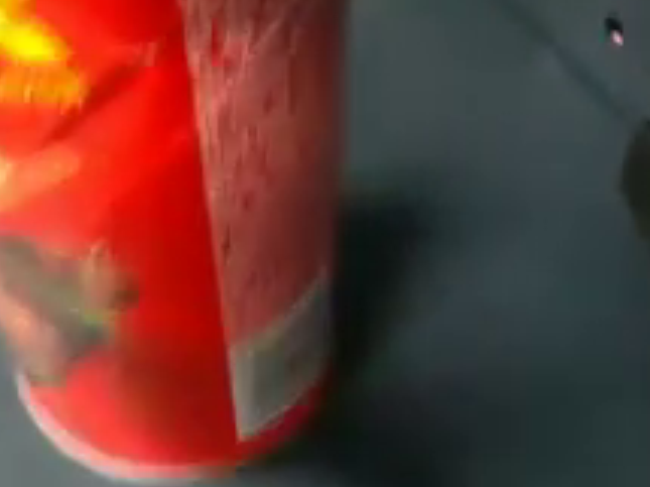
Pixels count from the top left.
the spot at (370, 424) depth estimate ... 211 millimetres
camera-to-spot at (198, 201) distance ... 126 millimetres
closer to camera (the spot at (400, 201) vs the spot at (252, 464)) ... the spot at (252, 464)
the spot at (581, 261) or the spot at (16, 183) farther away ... the spot at (581, 261)
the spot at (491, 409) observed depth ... 213 millimetres
